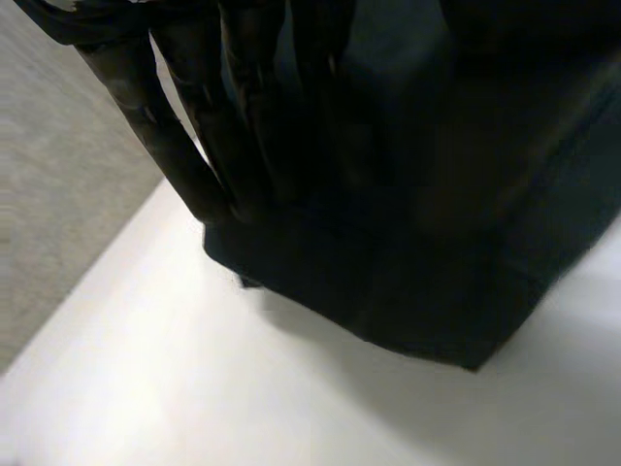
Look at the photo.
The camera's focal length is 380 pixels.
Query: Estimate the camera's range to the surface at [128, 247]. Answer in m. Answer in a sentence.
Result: The distance from the camera to the surface at [128, 247] is 0.502 metres.
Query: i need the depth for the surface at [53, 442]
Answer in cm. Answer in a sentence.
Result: The estimated depth of the surface at [53, 442] from the camera is 36.4 centimetres.
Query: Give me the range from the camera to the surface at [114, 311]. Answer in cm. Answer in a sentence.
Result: The camera is separated from the surface at [114, 311] by 43.5 centimetres.
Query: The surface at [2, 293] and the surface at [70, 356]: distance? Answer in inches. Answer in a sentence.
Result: The real-world distance between the surface at [2, 293] and the surface at [70, 356] is approximately 5.4 inches.
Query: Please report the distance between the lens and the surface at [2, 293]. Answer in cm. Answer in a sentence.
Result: The surface at [2, 293] lies at roughly 47.4 centimetres from the camera.
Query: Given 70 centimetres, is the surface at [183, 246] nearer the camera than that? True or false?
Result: True.
